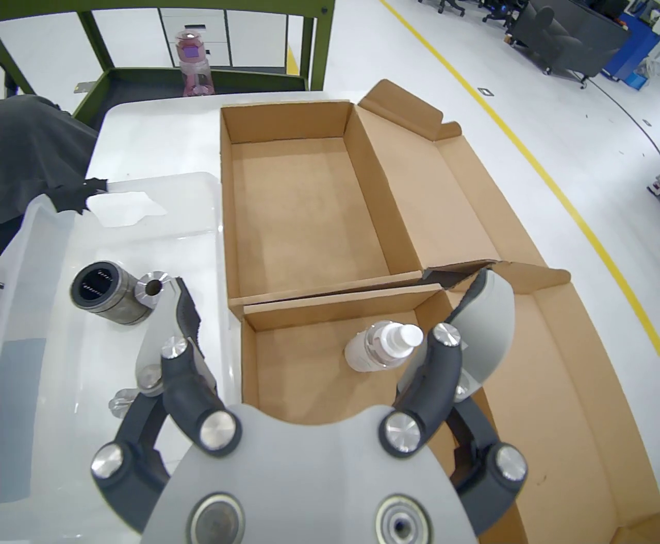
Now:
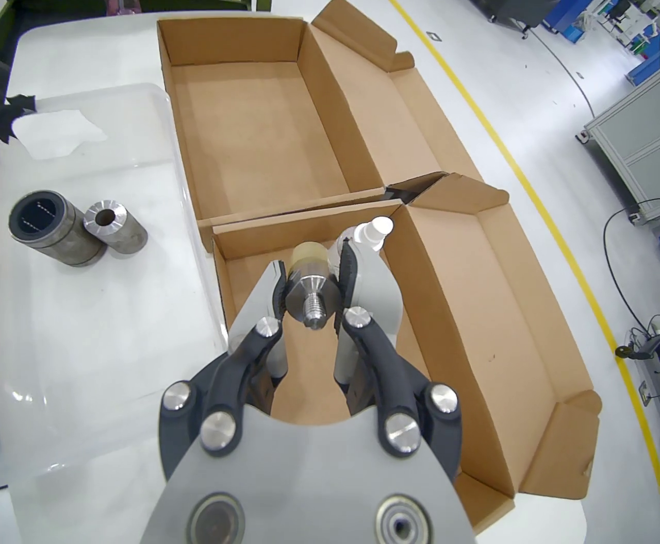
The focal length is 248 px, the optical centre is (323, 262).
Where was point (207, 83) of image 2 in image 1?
[260, 158]
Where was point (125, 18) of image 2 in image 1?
[197, 100]
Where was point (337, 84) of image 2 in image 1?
[378, 162]
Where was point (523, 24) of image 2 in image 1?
[580, 75]
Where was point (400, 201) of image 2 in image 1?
[439, 286]
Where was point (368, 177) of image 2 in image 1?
[405, 255]
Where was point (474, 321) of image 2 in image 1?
[522, 434]
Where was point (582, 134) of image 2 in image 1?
[655, 185]
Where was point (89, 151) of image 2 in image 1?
[151, 222]
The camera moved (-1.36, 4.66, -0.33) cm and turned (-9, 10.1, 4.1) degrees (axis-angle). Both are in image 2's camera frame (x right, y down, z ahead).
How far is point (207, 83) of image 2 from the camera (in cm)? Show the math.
In image 1: (260, 158)
Lens distortion: too large to triangulate
Estimated depth ~ 36.3 cm
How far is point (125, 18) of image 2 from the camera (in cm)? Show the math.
In image 1: (197, 100)
Lens distortion: too large to triangulate
Estimated depth ~ 37.6 cm
